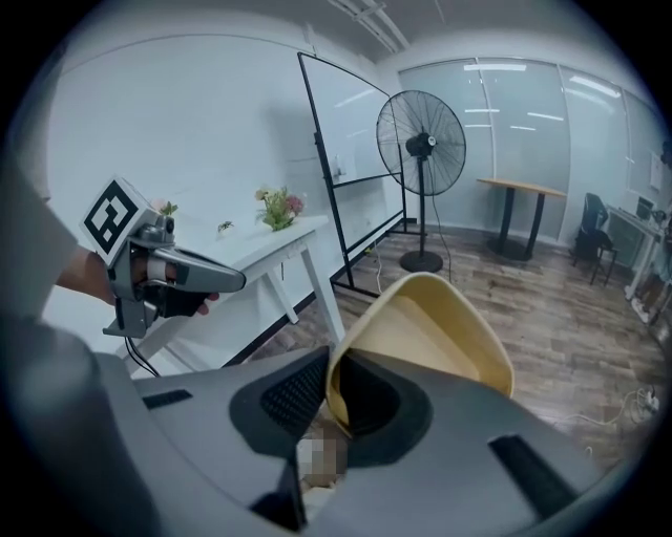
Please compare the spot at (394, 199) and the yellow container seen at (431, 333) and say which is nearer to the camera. The yellow container seen at (431, 333).
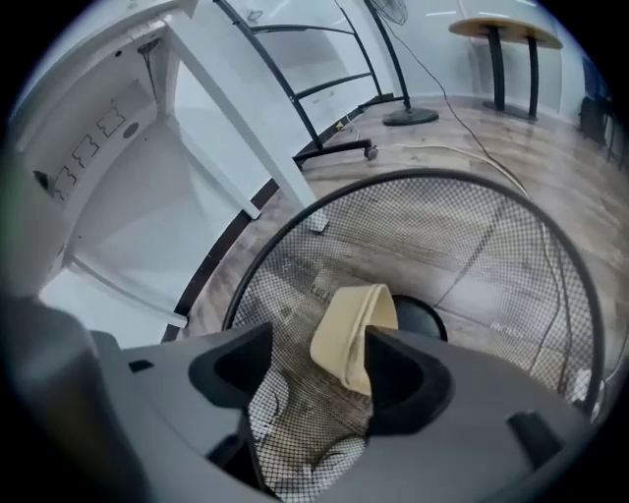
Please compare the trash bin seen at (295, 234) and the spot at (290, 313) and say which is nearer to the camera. The spot at (290, 313).
